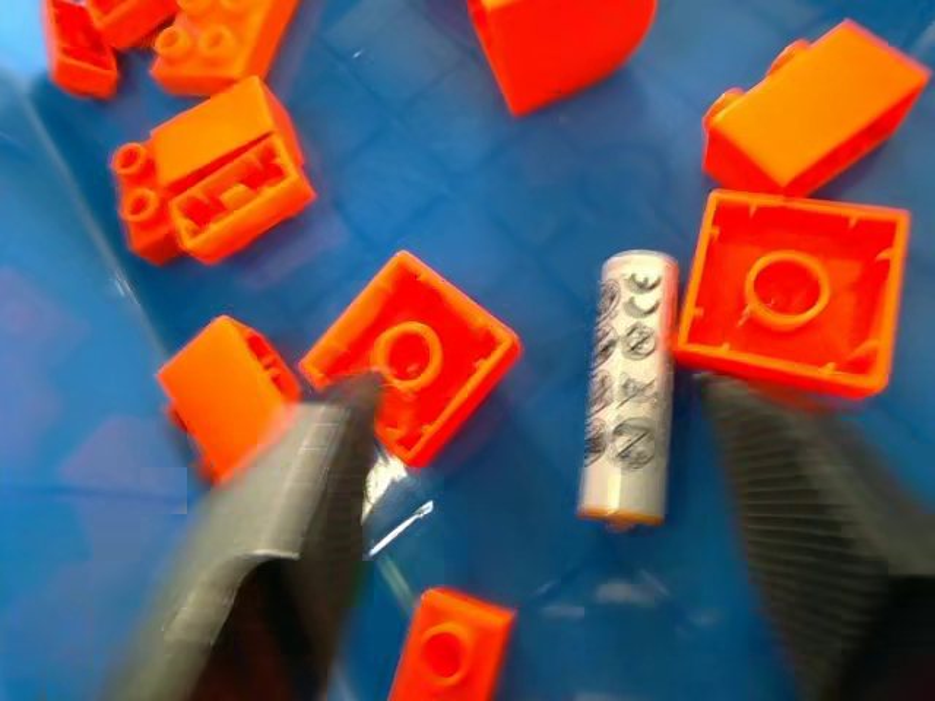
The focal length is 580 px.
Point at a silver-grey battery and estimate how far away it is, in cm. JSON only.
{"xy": [624, 473], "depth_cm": 10.2}
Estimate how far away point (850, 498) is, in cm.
6.4
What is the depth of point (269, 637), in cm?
6.3
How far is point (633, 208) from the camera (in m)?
0.131
